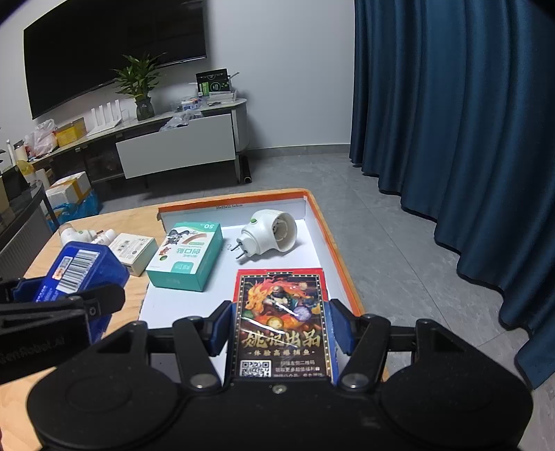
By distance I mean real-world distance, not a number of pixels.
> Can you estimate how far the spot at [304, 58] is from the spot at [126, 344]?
About 5.3 ft.
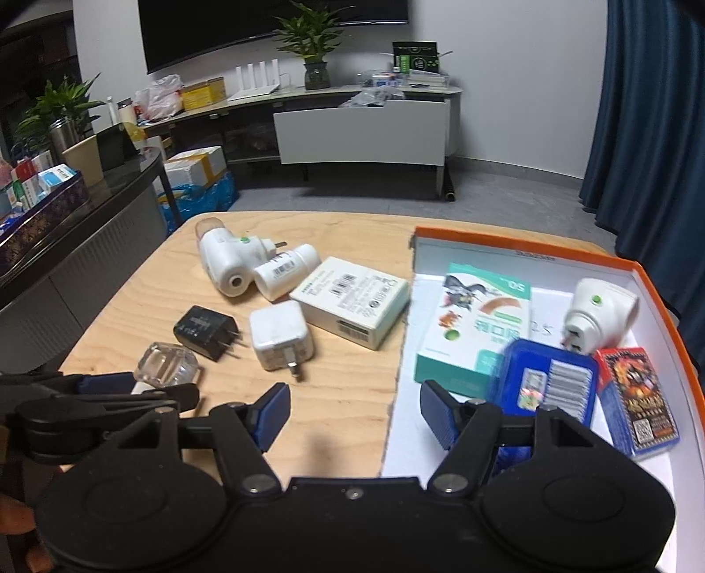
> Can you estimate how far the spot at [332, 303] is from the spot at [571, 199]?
About 5.2 ft.
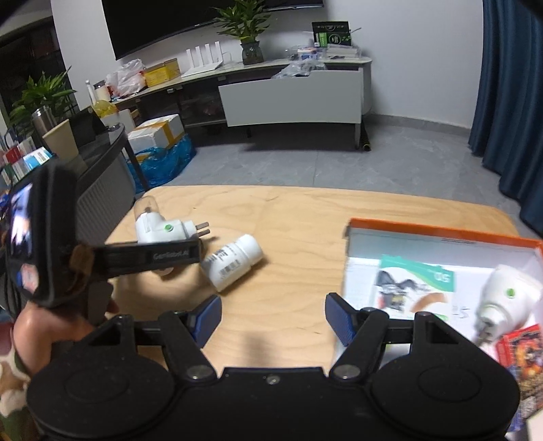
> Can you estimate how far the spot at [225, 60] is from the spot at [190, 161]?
About 2.1 ft.
